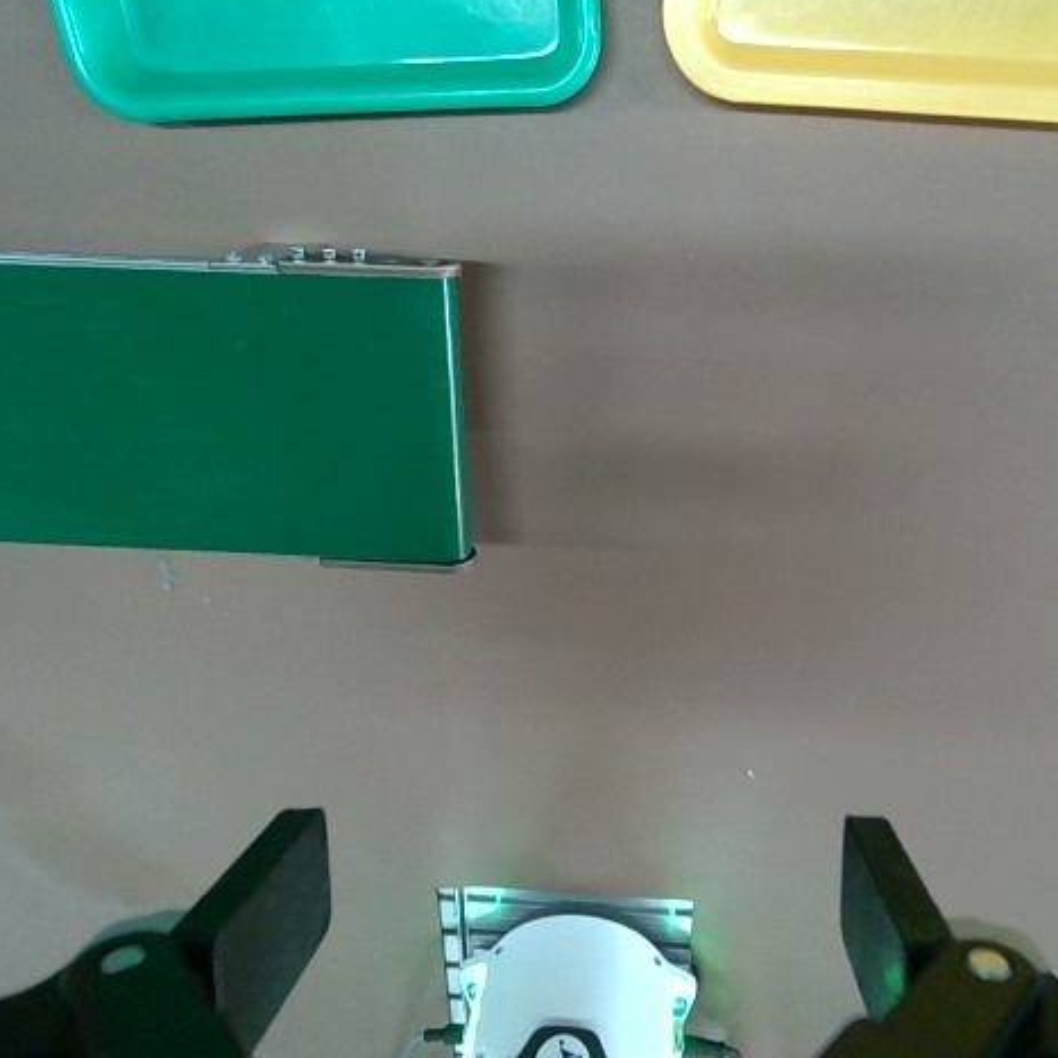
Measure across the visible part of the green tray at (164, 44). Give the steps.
Real size ≈ 25.1 cm
Opposite edges: (64, 46), (599, 46)
Size in the image = 599 − 64 = 535 px
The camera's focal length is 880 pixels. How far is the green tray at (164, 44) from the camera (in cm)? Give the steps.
Distance from the camera = focal length × real size / size in the image = 880 × 25.1 / 535 = 41.3 cm
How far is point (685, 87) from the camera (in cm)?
42.7
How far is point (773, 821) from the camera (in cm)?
63.2
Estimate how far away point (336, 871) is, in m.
0.674
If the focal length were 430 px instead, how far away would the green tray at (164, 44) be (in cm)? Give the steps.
Distance from the camera = focal length × real size / size in the image = 430 × 25.1 / 535 = 20.2 cm
